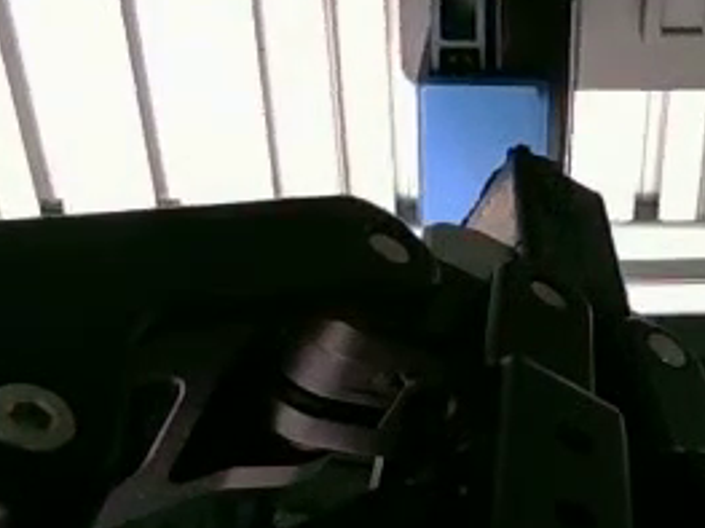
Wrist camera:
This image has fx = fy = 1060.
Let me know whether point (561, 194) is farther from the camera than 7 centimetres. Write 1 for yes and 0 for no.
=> 1
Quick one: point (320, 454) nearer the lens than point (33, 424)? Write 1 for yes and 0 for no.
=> 0
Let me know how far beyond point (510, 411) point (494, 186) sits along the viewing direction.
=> 5.8 centimetres
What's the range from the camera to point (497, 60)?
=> 16.7 centimetres
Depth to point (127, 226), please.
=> 10.3 centimetres
